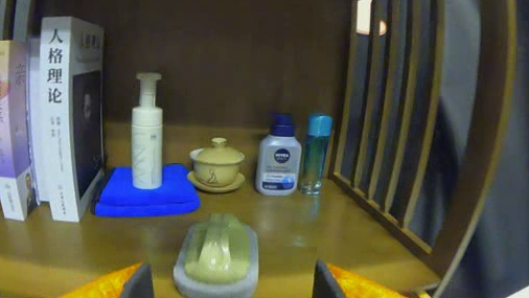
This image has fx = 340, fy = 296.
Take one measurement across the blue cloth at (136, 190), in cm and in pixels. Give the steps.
Physical size ≈ 12.2 cm
Opposite edges: (102, 192), (195, 188)
Size in pixels = √((195 - 102)² + (192 - 188)²) = 93 px
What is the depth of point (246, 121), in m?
0.570
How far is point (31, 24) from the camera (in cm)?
45.2
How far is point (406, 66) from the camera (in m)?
0.373
